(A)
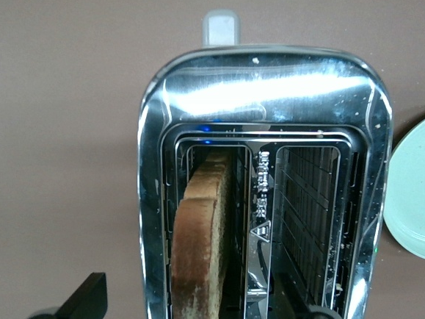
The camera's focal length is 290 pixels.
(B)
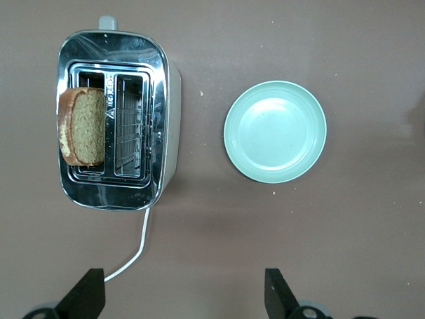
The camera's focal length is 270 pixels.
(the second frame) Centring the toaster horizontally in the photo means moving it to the right.
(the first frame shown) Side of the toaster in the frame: right.
